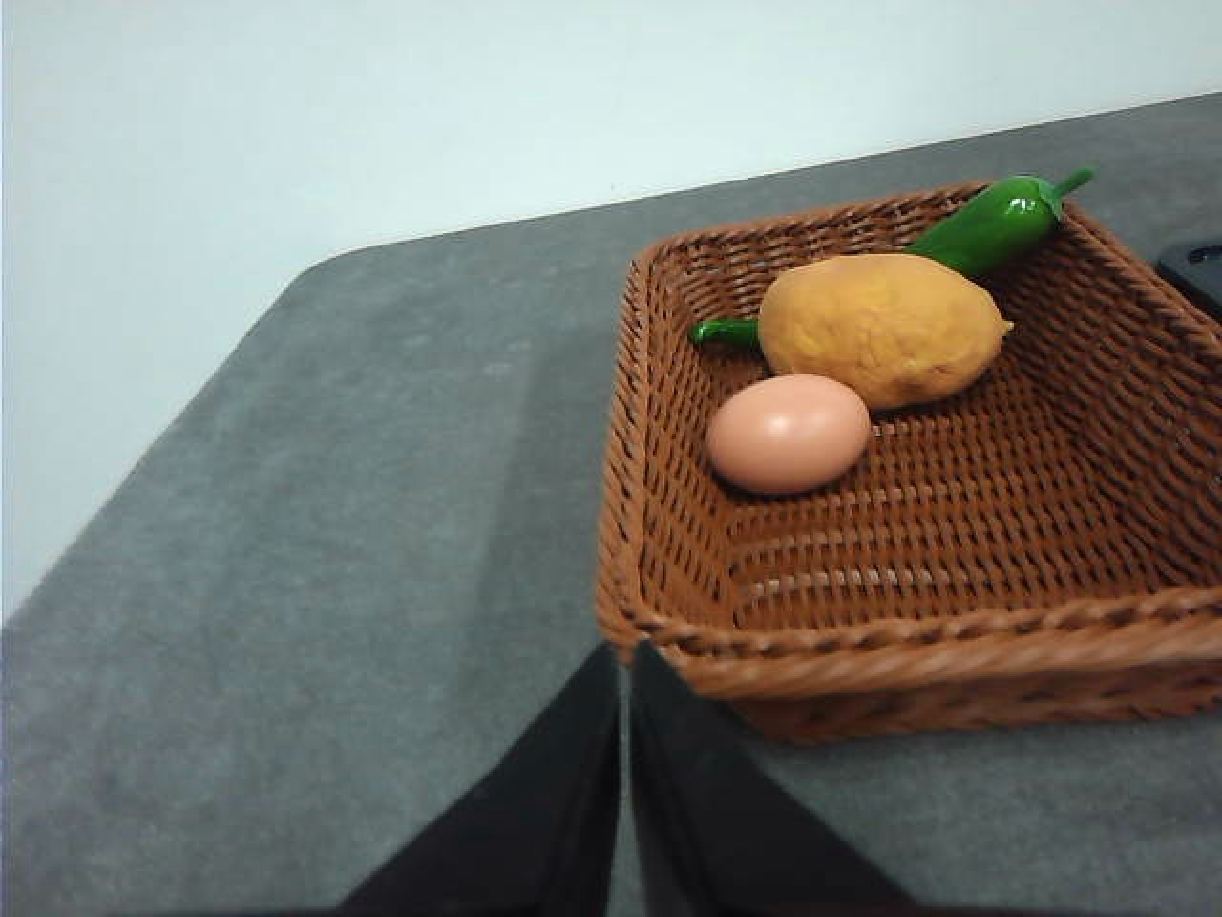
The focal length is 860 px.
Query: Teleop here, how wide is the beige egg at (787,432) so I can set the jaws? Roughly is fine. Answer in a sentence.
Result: The physical width of the beige egg at (787,432) comes out to 4 centimeters.
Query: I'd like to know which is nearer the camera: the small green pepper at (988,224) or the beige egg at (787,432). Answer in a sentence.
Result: Comparing the small green pepper at (988,224) and the beige egg at (787,432), the smaller distance from the camera belongs to the beige egg.
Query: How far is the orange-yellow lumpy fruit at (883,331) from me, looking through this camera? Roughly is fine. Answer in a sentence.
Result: The orange-yellow lumpy fruit at (883,331) appears at a camera distance of 32 centimeters.
